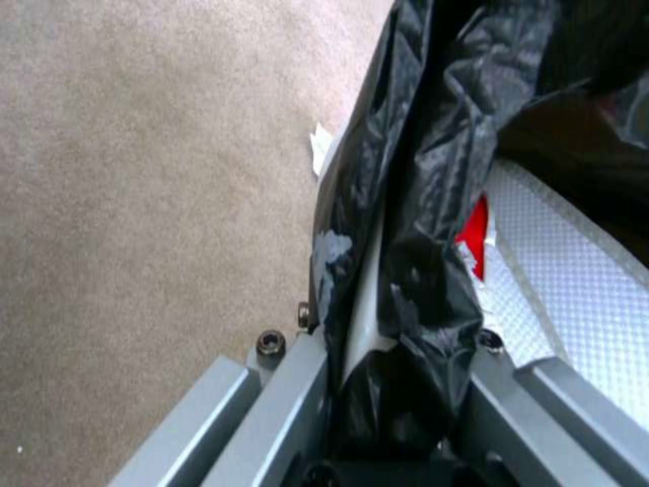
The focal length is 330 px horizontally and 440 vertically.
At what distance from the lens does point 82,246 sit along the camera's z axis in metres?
0.394

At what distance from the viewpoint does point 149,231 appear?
1.465 feet

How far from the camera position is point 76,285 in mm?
377

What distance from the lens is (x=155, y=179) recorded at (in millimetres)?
479

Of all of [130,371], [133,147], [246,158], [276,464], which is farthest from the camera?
[246,158]

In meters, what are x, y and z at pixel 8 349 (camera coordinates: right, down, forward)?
(-0.314, 0.081, 0.325)

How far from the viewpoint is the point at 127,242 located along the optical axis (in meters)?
0.425

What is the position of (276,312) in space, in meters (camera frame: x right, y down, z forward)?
(-0.076, 0.085, 0.521)

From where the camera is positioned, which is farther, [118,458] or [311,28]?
[311,28]

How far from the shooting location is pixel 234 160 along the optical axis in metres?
0.579

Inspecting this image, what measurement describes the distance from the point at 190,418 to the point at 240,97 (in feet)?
2.065

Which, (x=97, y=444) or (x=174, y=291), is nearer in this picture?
(x=97, y=444)

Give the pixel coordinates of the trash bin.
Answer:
(413, 223)

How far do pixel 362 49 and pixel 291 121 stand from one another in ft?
1.540

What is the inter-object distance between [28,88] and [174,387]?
1.131 feet

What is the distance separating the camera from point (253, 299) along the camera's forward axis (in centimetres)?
50.5

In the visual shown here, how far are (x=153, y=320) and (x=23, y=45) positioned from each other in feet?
1.076

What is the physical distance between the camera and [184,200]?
0.494 m
